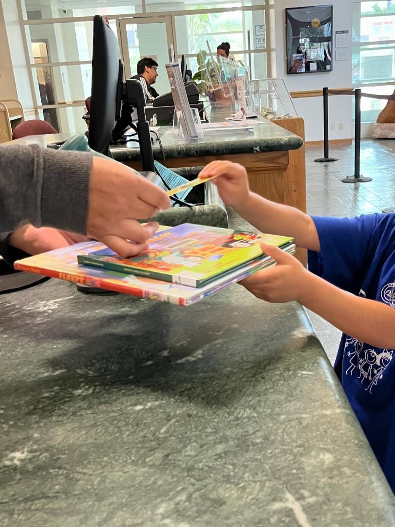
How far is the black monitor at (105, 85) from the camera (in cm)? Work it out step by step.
Edge pixels: (108, 24), (102, 153)
True size ≈ 28.9 cm
Size in the image = √((108 - 102)² + (153 - 24)²) = 129 px
Focal length ≈ 580 px
Distance from the camera = focal length × true size / size in the image = 580 × 28.9 / 129 = 129.9 cm
